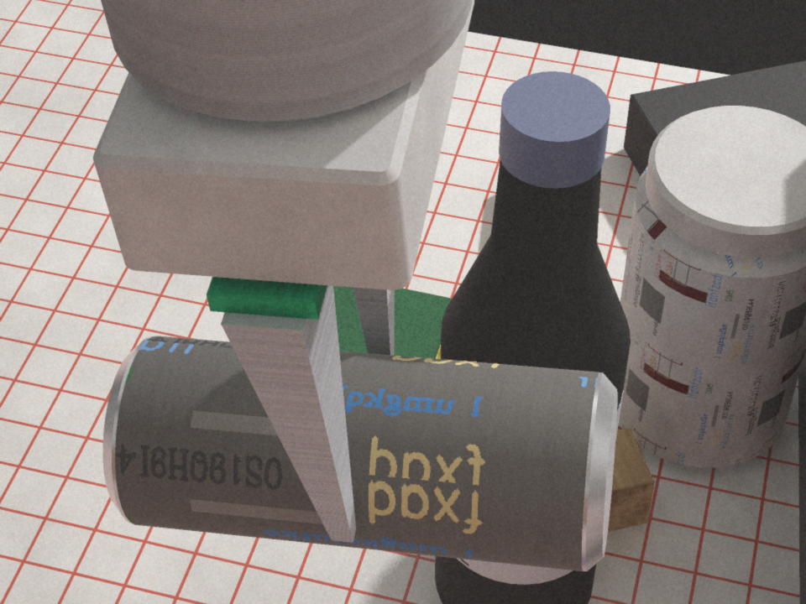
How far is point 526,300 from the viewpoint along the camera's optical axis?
477 millimetres

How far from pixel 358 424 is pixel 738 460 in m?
0.266

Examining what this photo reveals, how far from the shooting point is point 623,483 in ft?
1.999

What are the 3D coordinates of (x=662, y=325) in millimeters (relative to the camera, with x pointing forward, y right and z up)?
(595, 96, -9)

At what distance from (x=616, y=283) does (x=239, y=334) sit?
410mm

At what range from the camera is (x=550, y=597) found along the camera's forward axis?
0.573 m

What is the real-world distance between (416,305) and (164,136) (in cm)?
36.9

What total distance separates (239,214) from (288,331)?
29mm

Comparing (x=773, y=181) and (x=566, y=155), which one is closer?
(x=566, y=155)

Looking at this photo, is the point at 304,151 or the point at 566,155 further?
the point at 566,155

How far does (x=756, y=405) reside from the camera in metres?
0.617

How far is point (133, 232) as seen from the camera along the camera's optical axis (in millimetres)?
319

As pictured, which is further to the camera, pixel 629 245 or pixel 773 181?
pixel 629 245

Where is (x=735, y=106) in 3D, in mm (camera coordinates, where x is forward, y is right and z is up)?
(594, 122, 72)

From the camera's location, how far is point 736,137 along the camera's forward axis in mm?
582

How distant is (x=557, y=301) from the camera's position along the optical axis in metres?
0.476

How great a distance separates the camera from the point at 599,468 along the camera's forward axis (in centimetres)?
40.9

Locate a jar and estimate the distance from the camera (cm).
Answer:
(716,287), 56.8 cm
